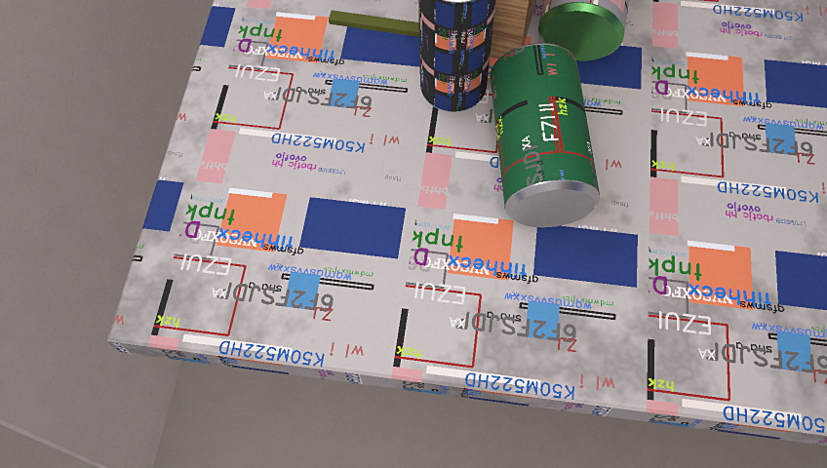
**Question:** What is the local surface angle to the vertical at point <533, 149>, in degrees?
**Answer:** 66°

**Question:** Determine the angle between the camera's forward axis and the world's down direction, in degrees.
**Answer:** 25°

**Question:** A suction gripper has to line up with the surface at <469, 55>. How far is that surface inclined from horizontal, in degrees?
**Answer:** 90°

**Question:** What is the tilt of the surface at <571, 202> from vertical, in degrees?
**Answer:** 0°

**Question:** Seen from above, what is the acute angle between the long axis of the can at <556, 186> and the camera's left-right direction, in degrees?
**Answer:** 87°

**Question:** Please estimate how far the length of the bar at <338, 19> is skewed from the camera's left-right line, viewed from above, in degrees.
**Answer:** 11°

